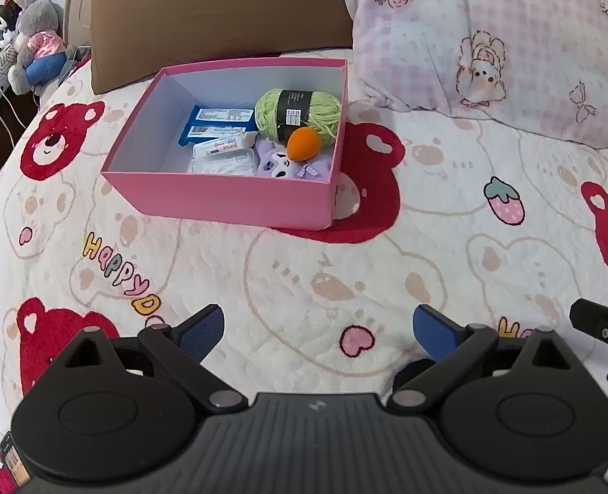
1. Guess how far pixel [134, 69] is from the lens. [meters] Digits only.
0.498
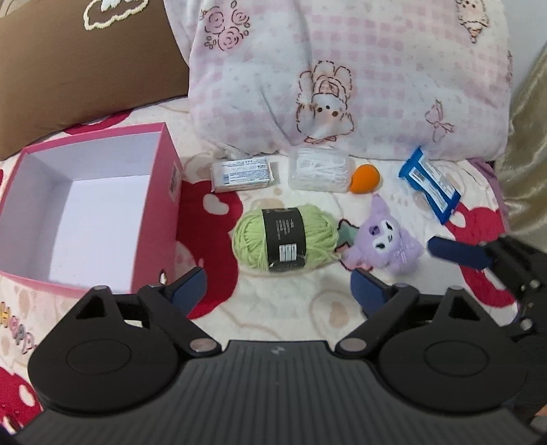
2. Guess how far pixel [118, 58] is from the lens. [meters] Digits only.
0.315
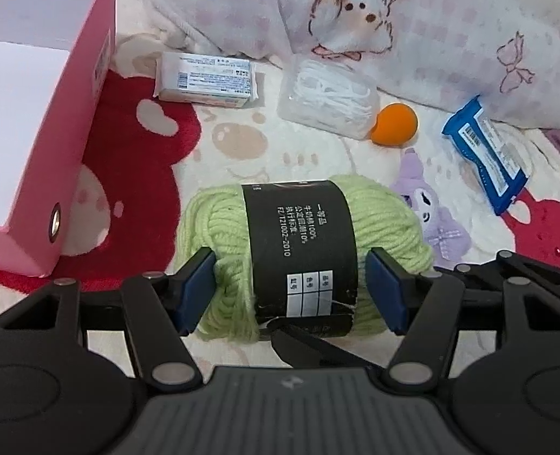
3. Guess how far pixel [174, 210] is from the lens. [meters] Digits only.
0.298
